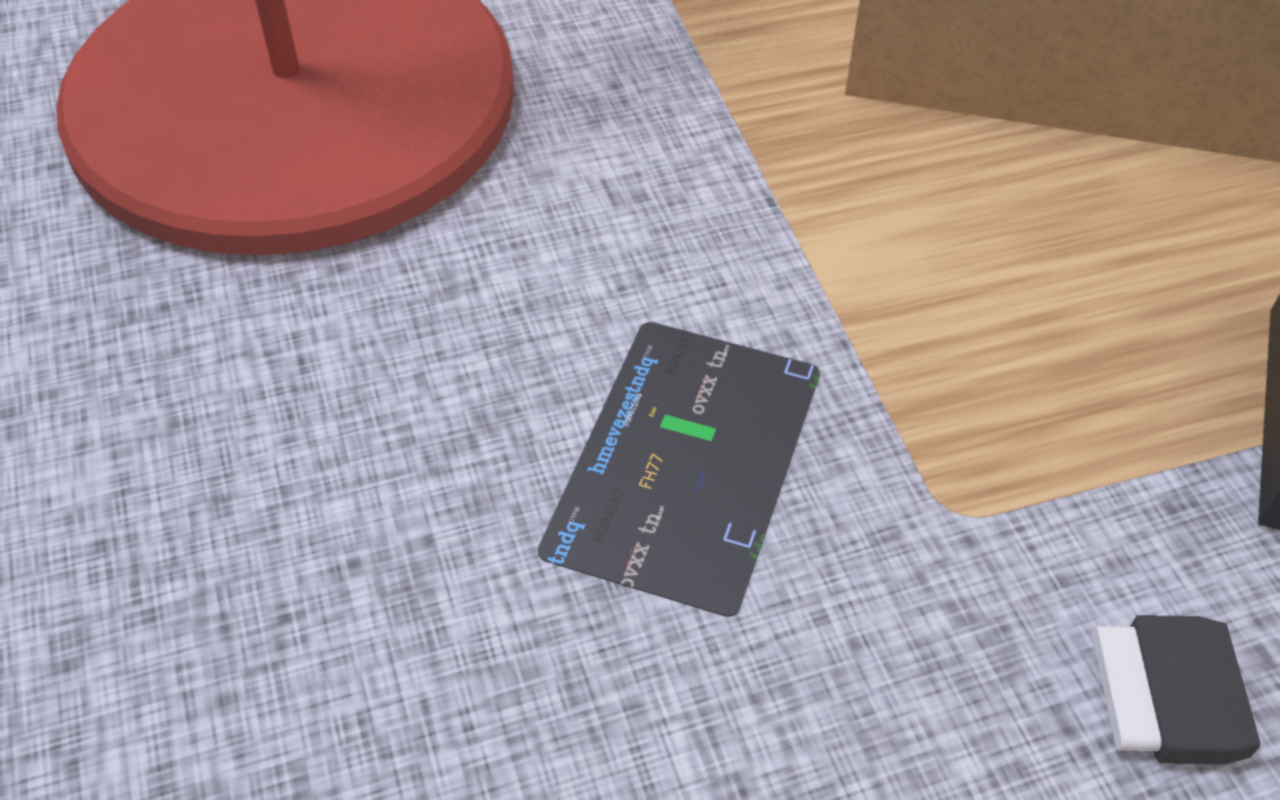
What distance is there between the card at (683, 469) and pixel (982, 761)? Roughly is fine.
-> 4 inches
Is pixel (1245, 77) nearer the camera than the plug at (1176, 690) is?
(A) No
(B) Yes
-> (A) No
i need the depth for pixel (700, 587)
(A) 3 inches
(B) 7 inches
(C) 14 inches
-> (C) 14 inches
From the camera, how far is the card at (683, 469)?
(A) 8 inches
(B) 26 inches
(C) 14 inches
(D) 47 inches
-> (C) 14 inches
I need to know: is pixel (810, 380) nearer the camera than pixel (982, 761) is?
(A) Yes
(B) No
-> (B) No
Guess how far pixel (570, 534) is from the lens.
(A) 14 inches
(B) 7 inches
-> (A) 14 inches
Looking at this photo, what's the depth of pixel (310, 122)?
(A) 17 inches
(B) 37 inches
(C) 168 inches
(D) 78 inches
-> (A) 17 inches
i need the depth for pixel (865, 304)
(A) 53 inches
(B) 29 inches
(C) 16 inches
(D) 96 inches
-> (C) 16 inches
